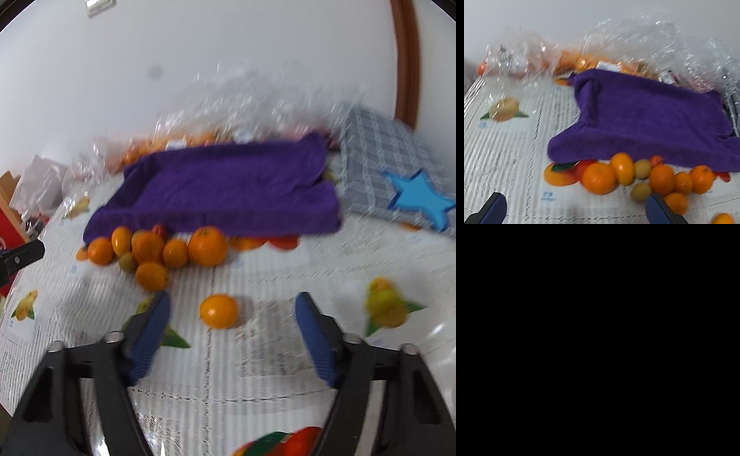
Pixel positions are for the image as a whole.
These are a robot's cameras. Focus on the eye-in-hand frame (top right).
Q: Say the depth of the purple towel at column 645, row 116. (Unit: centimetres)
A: 35.1 centimetres
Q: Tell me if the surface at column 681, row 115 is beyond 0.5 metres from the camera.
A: no
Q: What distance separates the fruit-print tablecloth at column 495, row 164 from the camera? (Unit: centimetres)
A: 21.0 centimetres
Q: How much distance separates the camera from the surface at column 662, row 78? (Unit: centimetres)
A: 45.2 centimetres
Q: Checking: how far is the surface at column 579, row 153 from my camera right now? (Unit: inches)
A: 9.5 inches
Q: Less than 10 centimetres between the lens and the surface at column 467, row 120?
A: no
